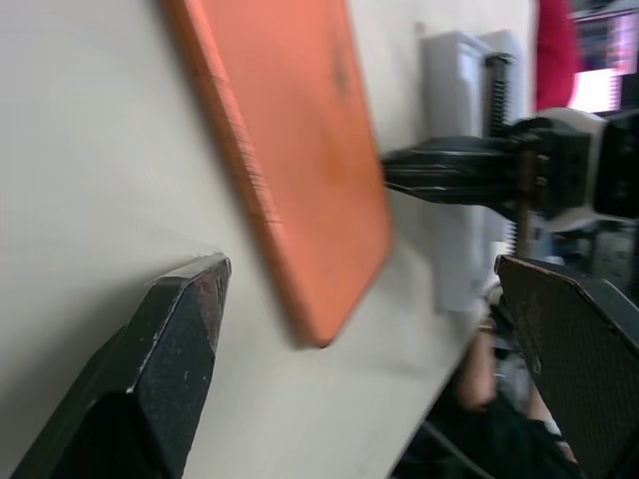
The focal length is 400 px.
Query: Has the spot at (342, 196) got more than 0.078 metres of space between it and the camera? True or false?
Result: True.
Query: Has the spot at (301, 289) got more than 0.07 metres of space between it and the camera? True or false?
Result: True.
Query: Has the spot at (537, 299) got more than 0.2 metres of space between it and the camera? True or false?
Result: False.
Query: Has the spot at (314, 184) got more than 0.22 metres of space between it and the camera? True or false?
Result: False.
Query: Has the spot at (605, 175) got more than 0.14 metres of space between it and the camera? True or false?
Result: True.
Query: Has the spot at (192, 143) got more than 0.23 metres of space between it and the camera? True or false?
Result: False.
